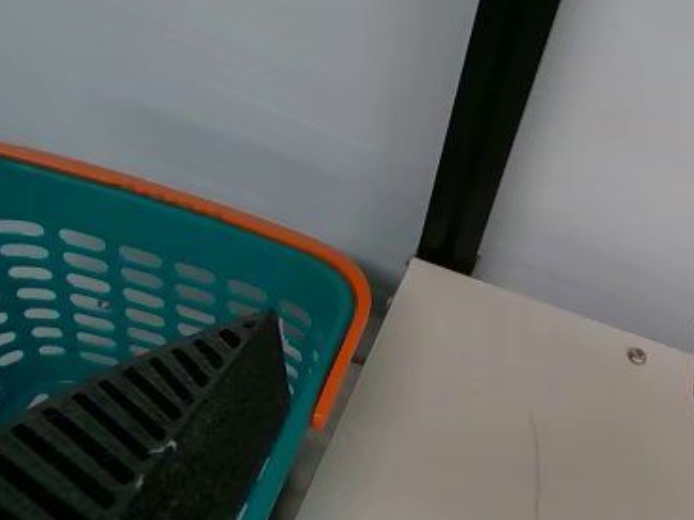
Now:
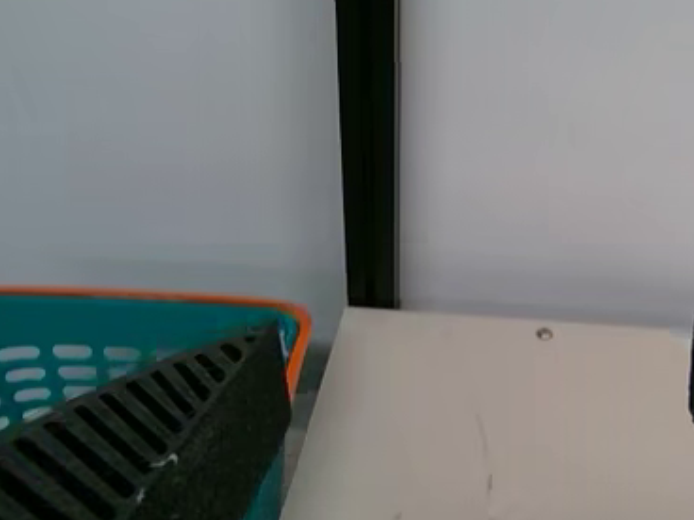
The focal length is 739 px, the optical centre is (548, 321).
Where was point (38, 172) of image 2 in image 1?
out of view
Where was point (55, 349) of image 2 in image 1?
[62, 233]
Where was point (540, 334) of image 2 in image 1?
[631, 355]
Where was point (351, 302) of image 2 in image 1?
[421, 252]
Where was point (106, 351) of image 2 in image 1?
[122, 250]
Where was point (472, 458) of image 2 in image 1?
[522, 514]
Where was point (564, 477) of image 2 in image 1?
out of view
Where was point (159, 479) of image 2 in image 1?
on the gripper
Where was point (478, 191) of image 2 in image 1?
[607, 160]
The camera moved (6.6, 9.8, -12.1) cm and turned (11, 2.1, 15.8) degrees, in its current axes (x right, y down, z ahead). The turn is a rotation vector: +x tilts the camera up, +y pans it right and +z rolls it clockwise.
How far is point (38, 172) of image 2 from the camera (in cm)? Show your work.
In image 1: out of view, so can't triangulate
Depth ≈ 62.0 cm
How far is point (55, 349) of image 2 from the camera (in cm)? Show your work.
In image 1: (62, 233)
Lens distortion: small
With the camera's turn undone = (62, 233) rotated by (-11, -2.1, -15.8) degrees = (30, 518)
Parallax in y = 518 - 349 = 169 px
Pixels from centre = 518 - 321 = 197 px
Depth = (focal length · move down - pixels from centre · move ahead) / parallax = (739 · 9.8 - 197 · (-12.1)) / 169 = (7242.2 - (-2383.7)) / 169 = 9625.9 / 169 = 57.0 cm
